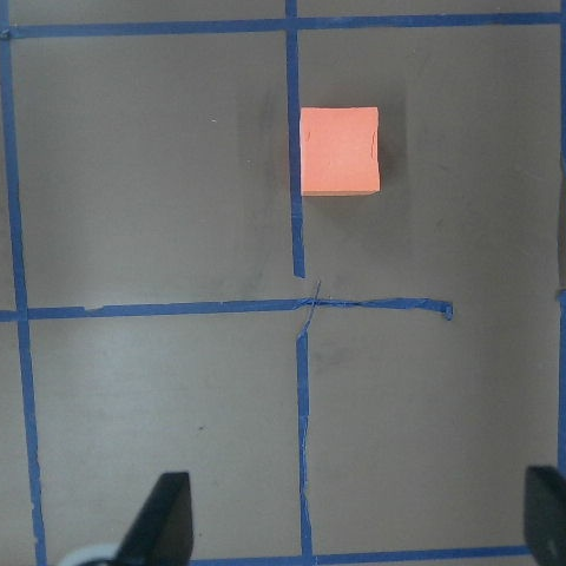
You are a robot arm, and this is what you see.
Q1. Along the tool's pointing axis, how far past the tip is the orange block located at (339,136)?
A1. Roughly 0.275 metres.

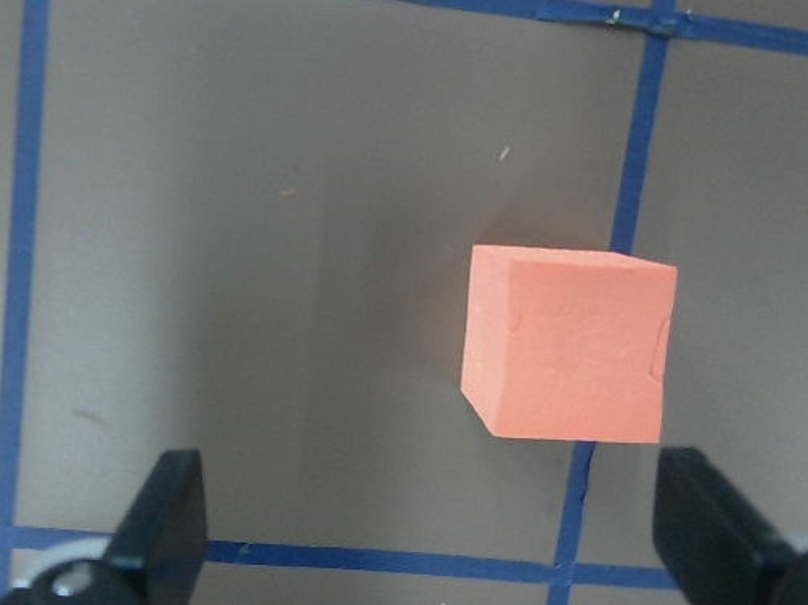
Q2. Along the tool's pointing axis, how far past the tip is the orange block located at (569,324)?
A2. Roughly 0.102 metres.

